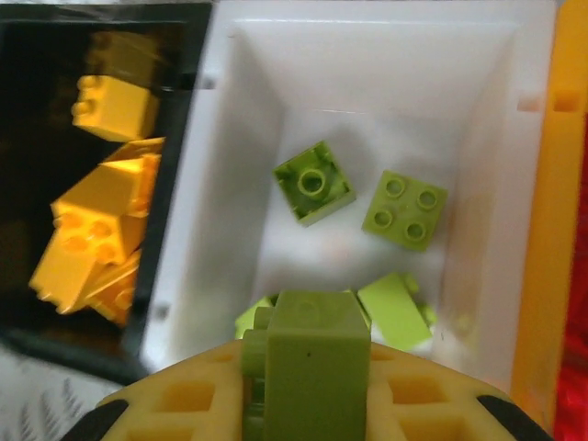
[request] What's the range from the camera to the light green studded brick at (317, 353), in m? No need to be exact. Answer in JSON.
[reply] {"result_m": 0.06}
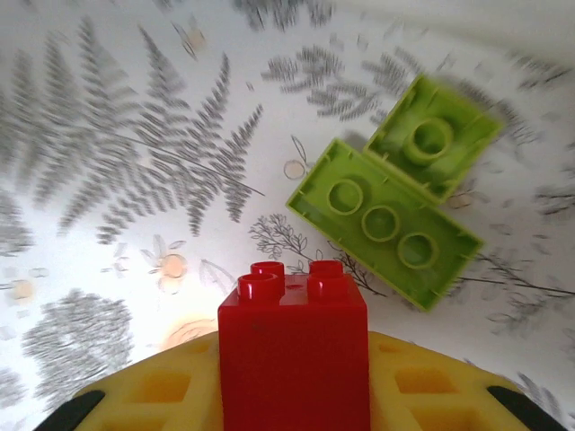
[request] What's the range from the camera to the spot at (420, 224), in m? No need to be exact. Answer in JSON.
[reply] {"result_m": 0.12}
